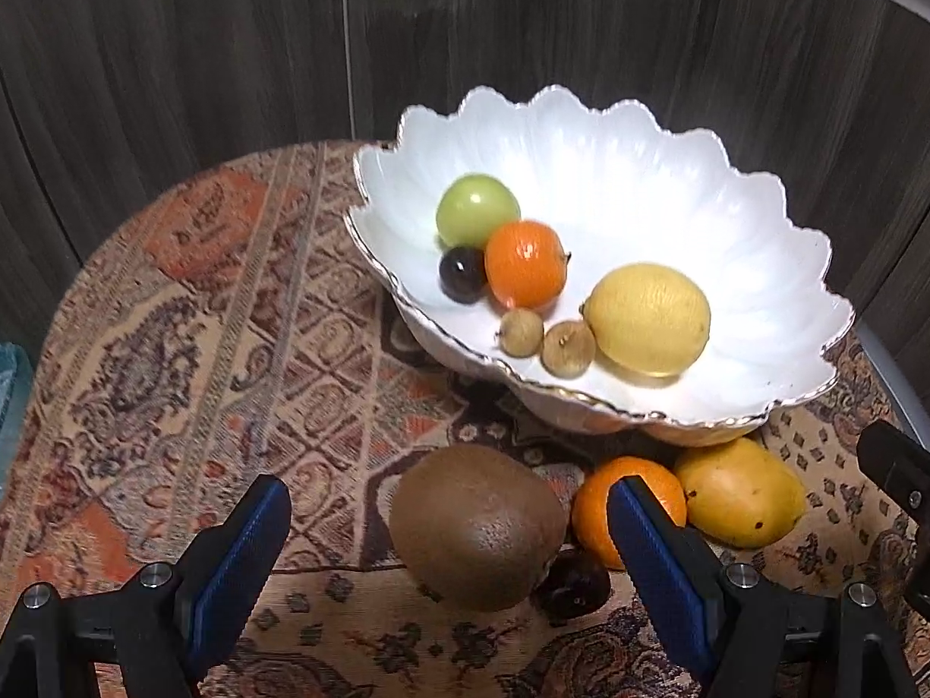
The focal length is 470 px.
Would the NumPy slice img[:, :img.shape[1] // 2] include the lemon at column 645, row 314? No.
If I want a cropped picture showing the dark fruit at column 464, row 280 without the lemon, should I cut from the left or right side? Right.
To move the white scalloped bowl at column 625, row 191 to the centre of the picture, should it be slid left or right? Left.
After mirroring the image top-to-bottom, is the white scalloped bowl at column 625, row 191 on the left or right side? Right.
